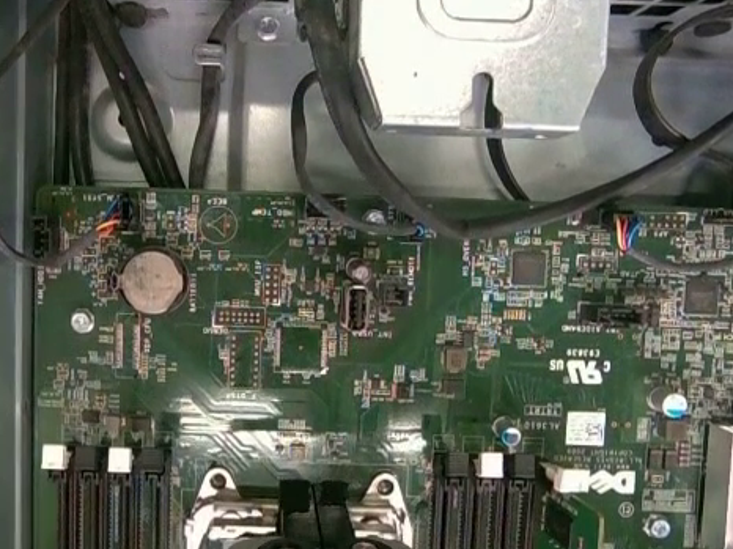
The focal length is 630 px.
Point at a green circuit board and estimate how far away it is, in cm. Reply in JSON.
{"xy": [274, 375], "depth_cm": 20.7}
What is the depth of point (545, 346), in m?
0.206
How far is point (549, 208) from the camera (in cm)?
19.4
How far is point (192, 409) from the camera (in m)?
0.207
